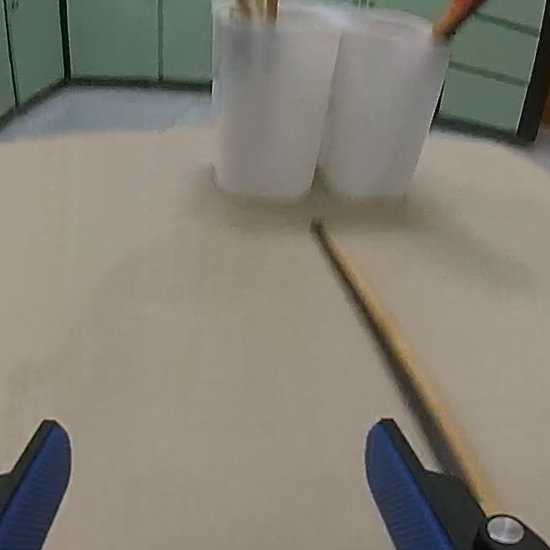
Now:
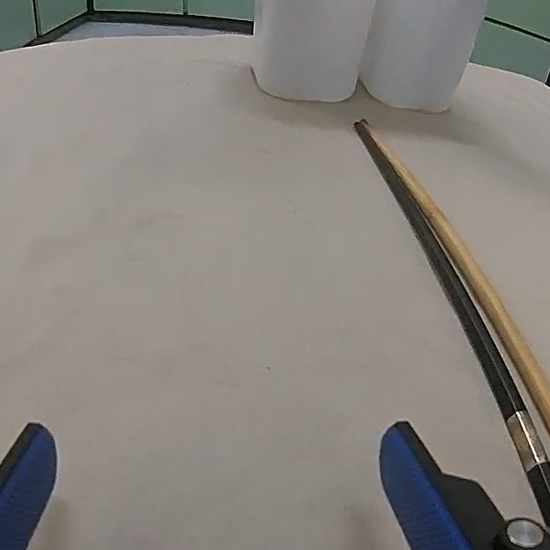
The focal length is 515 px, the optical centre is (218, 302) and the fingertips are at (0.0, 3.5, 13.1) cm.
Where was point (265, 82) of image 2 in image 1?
[225, 180]
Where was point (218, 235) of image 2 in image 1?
[181, 360]
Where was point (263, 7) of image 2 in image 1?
[220, 109]
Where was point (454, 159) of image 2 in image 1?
[411, 254]
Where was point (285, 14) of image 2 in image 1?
[240, 120]
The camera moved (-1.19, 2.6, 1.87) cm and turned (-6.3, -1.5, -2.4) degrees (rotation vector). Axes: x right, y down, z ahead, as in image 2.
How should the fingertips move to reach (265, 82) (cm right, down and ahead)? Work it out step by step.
In image 1: (225, 180)
Lens distortion: too large to triangulate
Estimated depth ≈ 29.6 cm
Right of the camera ≈ 2.9 cm
Down from the camera ≈ -13.6 cm
From the fingertips = (right, down, depth) - fingertips = (2.9, -13.6, 29.6) - (0.0, 3.5, 13.1) = (2.9, -17.1, 16.5) cm
If I closed now, would that point be between the fingertips? no
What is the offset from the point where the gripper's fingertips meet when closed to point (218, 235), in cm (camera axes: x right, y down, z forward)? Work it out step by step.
In image 1: (181, 360)
Lens distortion: small
With the camera's turn undone = (181, 360) rotated by (6.3, 1.5, 2.4) degrees = (194, 302)
Shift in y = 302 - 235 = 67 px
Pixels from centre = 302 - 302 = 0 px
Depth = (focal length · move down - pixels from centre · move ahead) / shift = (515 · 2.6 - 0 · 1.87) / 67 = (1339 - 0) / 67 = 1339 / 67 = 20.0 cm
Right of the camera = (x - centre x) · depth / focal length = (218 - 218) · 20.0 / 515 = 0.0 cm
Down from the camera = (y - centre y) · depth / focal length = (235 - 302) · 20.0 / 515 = -2.6 cm
From the fingertips = (right, down, depth) - fingertips = (0.0, -2.6, 20.0) - (0.0, 3.5, 13.1) = (0.0, -6.1, 6.9) cm
If I closed now, would that point be between the fingertips? no
